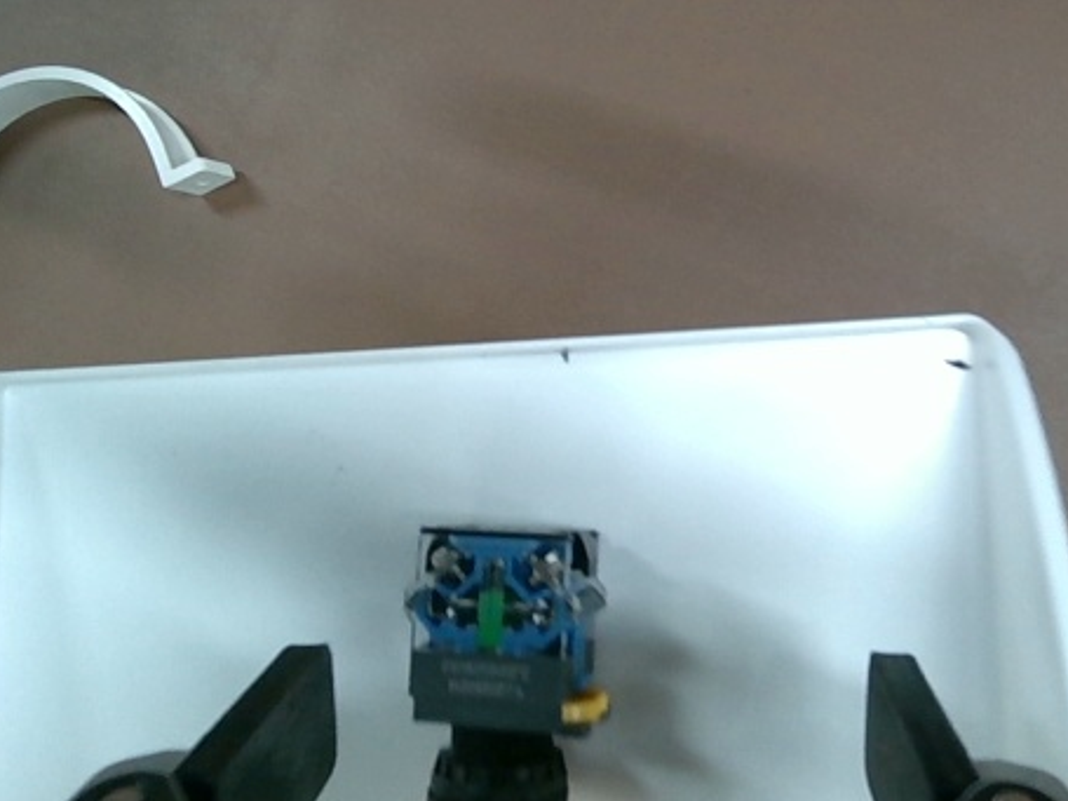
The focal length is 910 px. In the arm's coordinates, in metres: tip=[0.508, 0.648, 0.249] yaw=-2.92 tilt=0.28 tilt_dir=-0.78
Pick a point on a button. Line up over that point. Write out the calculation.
Button: at (496, 640)
Spot straight below the gripper: (651, 621)
Error right in the image ≈ -0.028 m
Error up in the image ≈ 0.001 m
Image right, in the arm's axes = (cos(yaw), sin(yaw)) = (cos(-2.92), sin(-2.92)) = (-0.976, -0.220)
Image up, in the arm's axes = (-sin(yaw), cos(yaw)) = (0.220, -0.976)
Move = error right · image right + error up · image up = -0.028 · (-0.976, -0.220) + 0.001 · (0.220, -0.976) = (0.028, 0.005) m
Target = tip + move = (0.508, 0.648) + (0.028, 0.005) = (0.536, 0.653) m
Distance to move = √(0.028² + 0.005²) = 0.028 m
Lined up before the move (within 0.02 m)? 0.028 ≥ 0.02, so no
